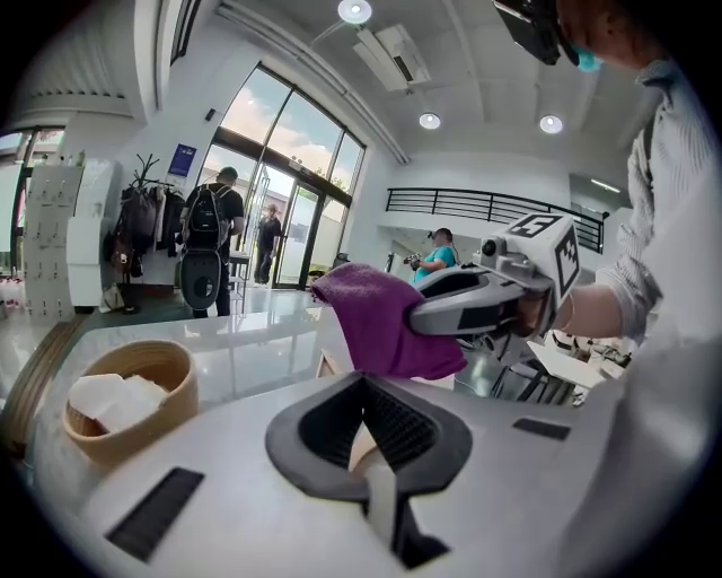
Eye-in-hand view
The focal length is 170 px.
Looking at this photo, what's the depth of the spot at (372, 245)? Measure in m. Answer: That's 5.217 metres.
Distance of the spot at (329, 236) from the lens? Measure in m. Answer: 4.332 metres from the camera.
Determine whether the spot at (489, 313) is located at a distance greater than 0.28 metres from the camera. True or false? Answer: false
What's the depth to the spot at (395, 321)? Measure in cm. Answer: It's roughly 12.7 centimetres from the lens.
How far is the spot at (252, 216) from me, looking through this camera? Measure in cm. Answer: The camera is 275.7 centimetres from the spot at (252, 216).
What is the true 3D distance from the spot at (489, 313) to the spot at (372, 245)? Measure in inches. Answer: Around 208.2 inches.
